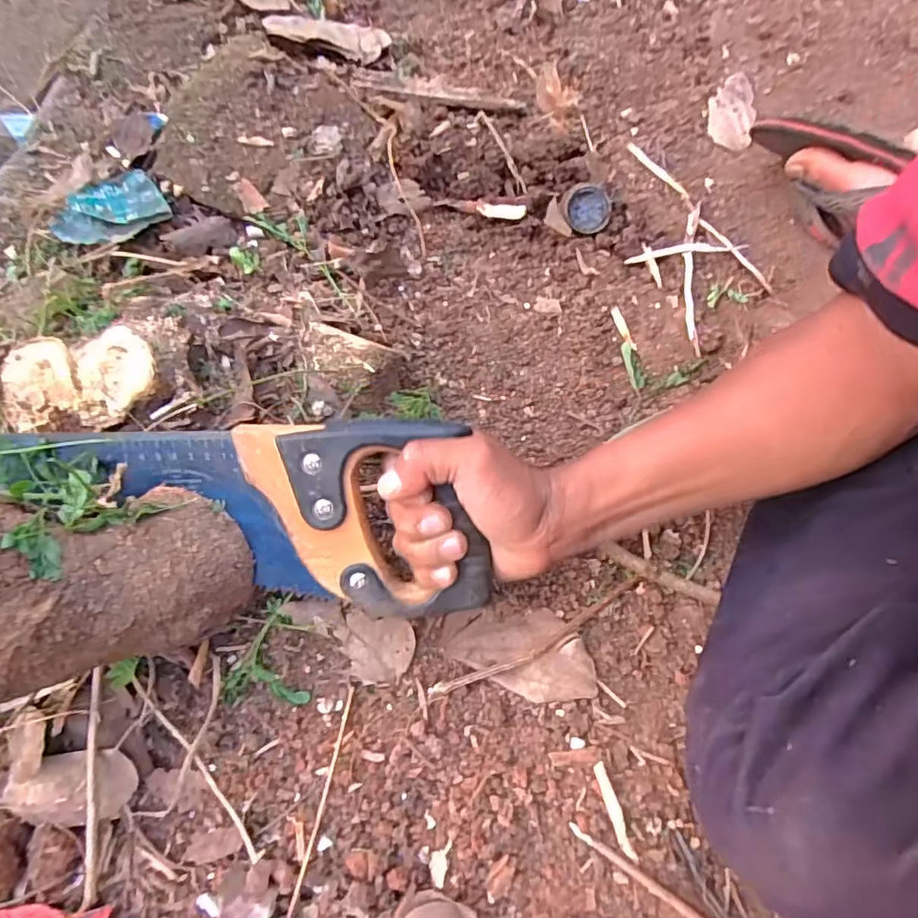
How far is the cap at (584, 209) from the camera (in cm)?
48.7
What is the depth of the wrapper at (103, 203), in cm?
45.8
